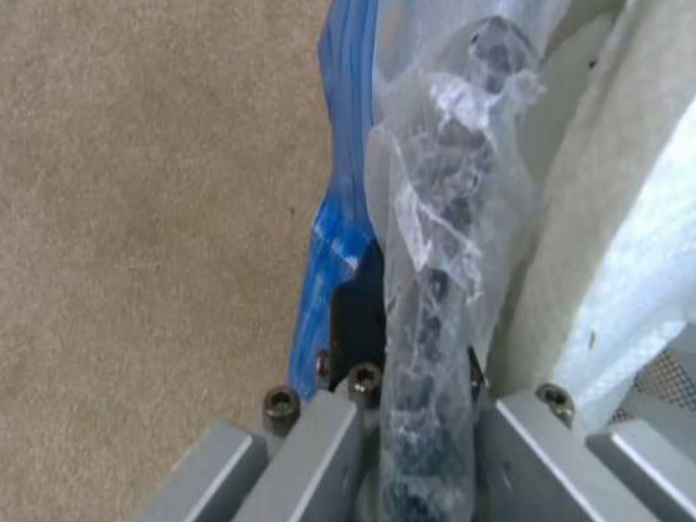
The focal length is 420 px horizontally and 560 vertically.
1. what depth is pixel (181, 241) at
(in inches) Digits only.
16.3
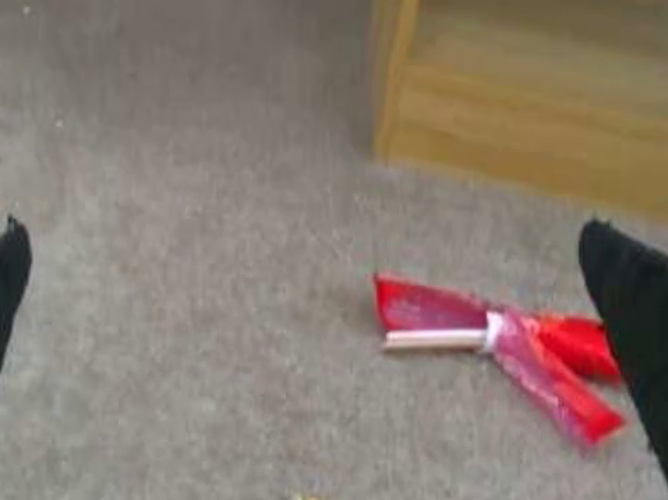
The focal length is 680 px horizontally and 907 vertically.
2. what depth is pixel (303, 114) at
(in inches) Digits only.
32.6
